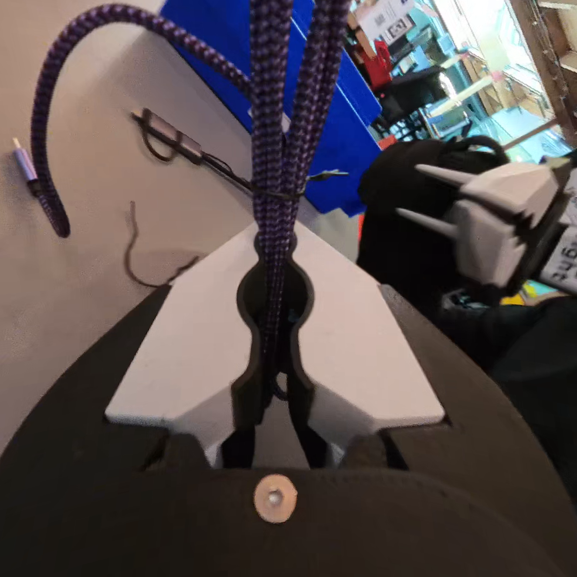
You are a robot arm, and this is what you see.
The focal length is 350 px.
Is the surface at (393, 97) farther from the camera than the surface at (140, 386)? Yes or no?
yes
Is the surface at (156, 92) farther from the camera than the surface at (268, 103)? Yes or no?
yes
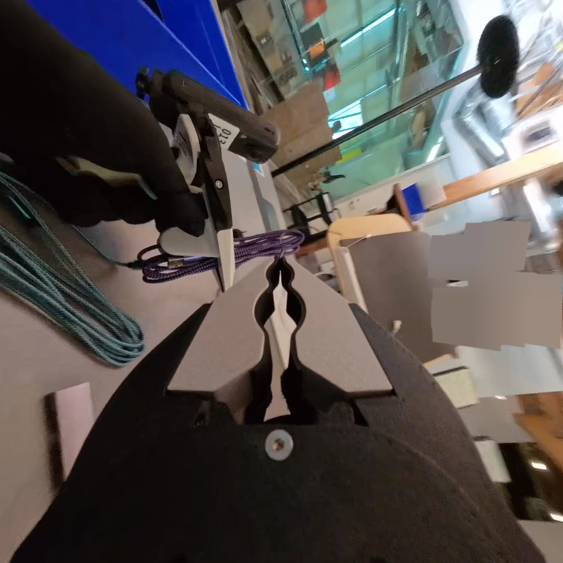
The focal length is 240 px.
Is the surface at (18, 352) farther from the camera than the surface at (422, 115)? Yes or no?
no
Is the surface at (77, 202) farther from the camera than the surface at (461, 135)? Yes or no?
no
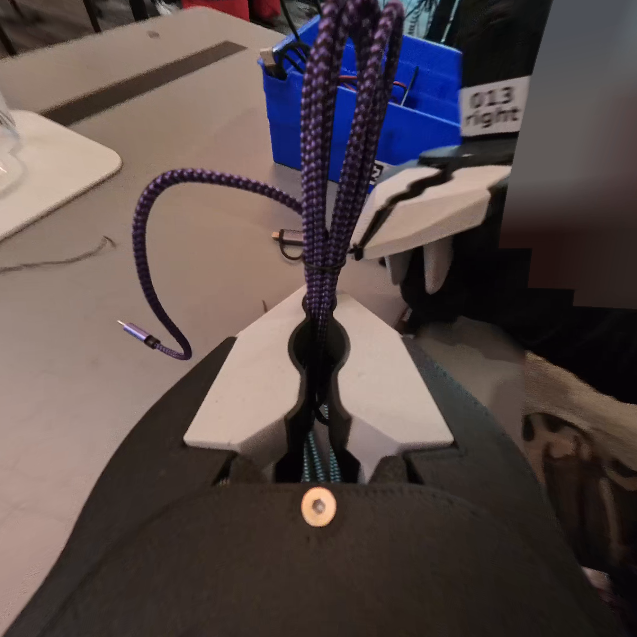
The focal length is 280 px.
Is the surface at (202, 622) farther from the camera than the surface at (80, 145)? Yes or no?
no
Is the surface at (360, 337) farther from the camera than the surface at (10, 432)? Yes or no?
no
